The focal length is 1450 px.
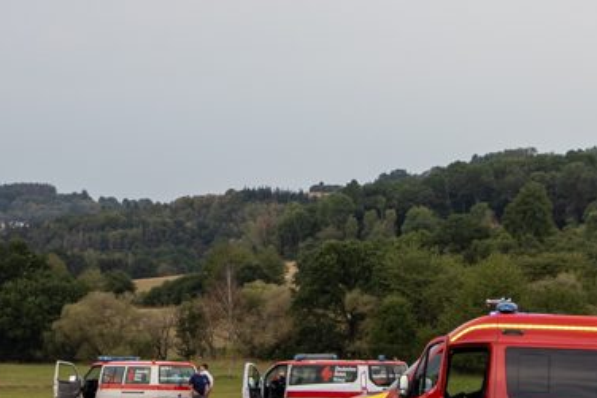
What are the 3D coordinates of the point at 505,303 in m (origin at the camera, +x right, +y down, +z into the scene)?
(3.21, 1.63, 22.68)

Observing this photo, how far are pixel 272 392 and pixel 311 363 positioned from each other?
138cm

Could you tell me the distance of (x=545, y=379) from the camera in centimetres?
2167

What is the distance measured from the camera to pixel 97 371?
42999 mm

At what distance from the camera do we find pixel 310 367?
1532 inches

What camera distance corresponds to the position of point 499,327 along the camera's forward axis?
2195 cm

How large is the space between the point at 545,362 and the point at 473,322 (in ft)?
4.08

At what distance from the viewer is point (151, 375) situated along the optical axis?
41.7m

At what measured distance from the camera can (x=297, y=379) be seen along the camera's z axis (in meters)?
38.9

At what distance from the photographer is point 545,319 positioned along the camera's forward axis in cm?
2219

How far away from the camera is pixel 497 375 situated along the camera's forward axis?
21.7 metres

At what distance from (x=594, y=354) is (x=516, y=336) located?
116 centimetres

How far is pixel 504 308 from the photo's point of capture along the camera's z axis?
74.4 feet

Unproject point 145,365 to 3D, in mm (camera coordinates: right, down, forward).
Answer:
(-4444, 4840, 41883)

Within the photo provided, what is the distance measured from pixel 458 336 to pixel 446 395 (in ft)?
2.96

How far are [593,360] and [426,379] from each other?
2.47m

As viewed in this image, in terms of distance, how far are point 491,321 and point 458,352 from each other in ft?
2.31

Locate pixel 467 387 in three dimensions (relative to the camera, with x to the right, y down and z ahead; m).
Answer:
(2.53, 2.83, 21.82)
